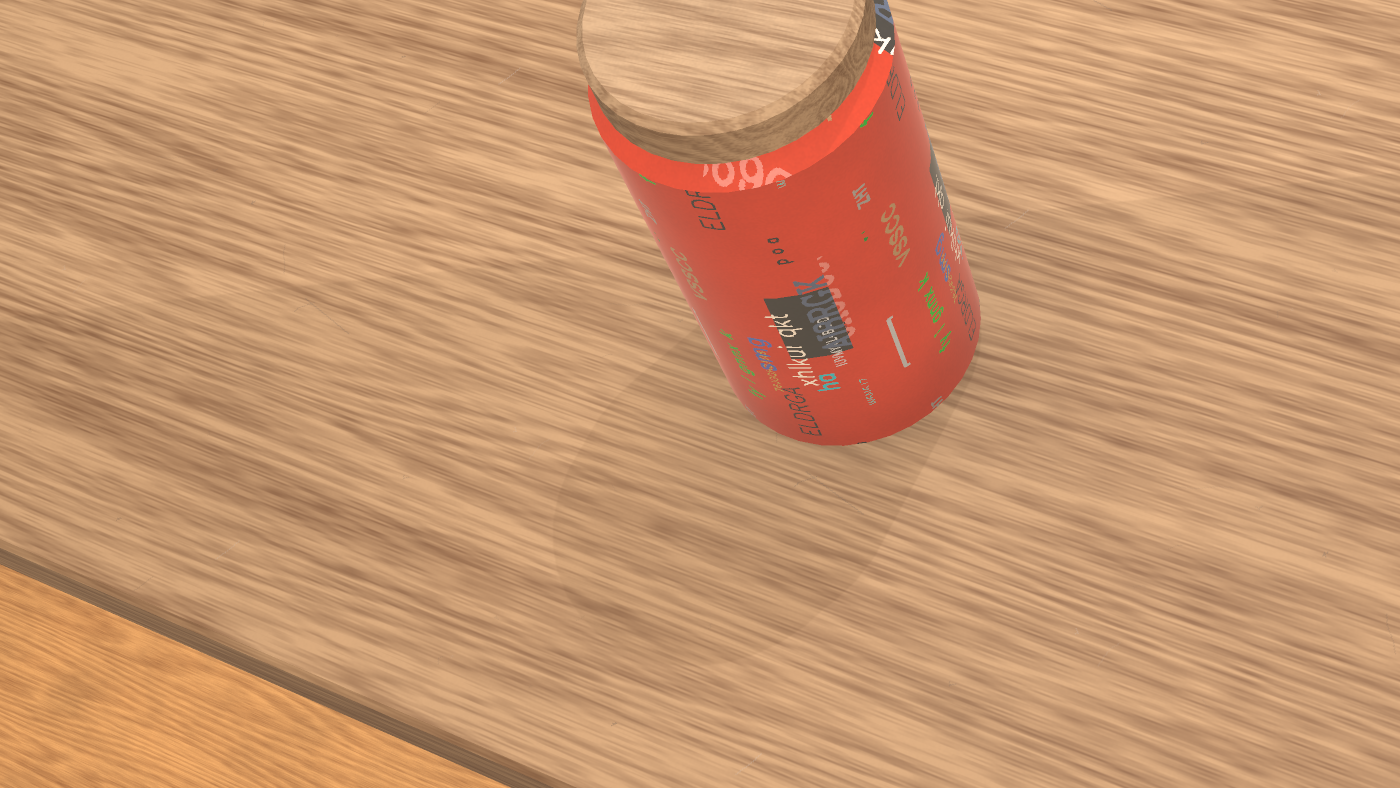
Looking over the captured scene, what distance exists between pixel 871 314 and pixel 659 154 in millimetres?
80

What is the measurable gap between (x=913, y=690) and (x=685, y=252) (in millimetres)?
127

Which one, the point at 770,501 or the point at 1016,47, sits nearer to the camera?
the point at 770,501

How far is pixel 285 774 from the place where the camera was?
147.8 centimetres

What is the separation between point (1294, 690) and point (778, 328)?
151 mm

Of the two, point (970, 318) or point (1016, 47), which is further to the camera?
point (1016, 47)

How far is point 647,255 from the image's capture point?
669 millimetres

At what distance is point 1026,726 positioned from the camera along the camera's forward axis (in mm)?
573

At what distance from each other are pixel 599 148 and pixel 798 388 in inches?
5.32

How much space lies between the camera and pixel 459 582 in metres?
0.634

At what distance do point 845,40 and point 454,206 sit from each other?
0.732 ft

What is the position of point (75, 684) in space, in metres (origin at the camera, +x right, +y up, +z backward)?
(-0.414, -0.193, -1.551)

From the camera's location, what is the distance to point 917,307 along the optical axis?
576 millimetres

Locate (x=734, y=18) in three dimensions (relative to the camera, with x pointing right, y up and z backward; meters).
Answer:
(0.008, 0.082, -0.509)

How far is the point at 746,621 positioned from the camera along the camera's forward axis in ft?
1.988

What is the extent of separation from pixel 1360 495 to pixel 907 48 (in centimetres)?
19.1

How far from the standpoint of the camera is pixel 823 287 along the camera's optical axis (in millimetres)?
549

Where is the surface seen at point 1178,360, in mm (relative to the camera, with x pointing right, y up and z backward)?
(125, 9, -609)

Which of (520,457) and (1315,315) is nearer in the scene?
(1315,315)

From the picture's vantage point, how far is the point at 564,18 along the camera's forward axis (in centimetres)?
71.9

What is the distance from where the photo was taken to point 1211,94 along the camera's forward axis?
0.646 metres
